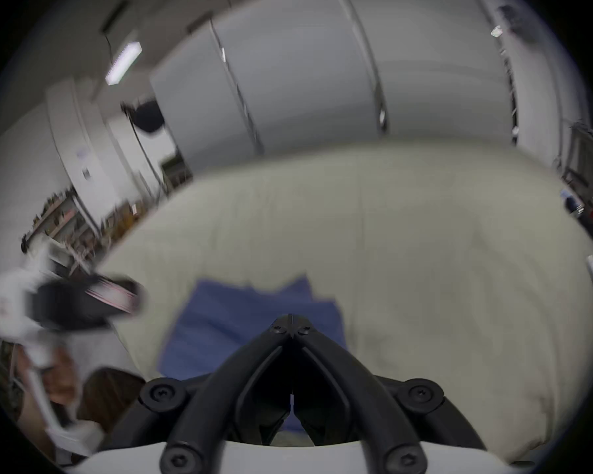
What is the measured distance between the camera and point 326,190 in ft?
1.401

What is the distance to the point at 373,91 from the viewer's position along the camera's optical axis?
958mm

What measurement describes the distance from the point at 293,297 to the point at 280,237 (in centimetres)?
13.5

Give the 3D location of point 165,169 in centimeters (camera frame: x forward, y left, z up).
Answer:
(338.3, 294.2, 153.2)

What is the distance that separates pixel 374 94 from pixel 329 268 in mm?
1336

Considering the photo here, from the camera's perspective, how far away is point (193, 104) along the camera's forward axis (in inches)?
50.58

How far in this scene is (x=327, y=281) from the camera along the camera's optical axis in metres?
0.233

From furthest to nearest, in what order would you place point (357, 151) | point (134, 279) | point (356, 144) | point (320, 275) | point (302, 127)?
point (302, 127) > point (356, 144) > point (357, 151) > point (134, 279) > point (320, 275)

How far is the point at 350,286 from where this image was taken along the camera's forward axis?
0.708 feet

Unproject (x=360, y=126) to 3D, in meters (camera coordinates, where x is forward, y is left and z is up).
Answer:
(1.159, -0.467, 0.797)

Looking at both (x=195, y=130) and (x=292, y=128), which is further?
(x=195, y=130)

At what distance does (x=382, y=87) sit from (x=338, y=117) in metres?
0.397

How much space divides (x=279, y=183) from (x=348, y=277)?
401 mm

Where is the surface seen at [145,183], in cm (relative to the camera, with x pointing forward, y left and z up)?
(404.3, 425.6, 154.6)

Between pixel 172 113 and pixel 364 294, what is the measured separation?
223.3 centimetres

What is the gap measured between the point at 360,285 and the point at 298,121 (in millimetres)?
1402

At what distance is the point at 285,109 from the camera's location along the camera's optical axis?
3.973 ft

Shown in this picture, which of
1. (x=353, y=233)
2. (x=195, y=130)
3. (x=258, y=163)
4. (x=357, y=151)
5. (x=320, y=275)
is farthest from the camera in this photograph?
(x=195, y=130)

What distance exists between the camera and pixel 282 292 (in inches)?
9.36

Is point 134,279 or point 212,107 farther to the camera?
point 212,107

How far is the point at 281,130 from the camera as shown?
52.47 inches

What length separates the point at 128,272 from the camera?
44.1 centimetres

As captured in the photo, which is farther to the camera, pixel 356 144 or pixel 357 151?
pixel 356 144
